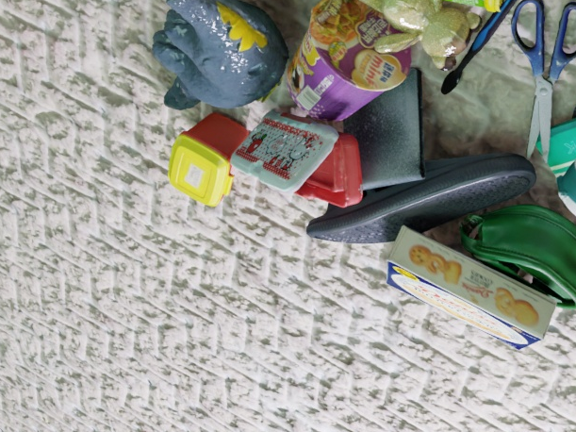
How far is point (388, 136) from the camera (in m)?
0.897
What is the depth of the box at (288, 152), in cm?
92.1
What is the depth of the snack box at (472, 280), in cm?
97.0
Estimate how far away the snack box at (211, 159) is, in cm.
104.4
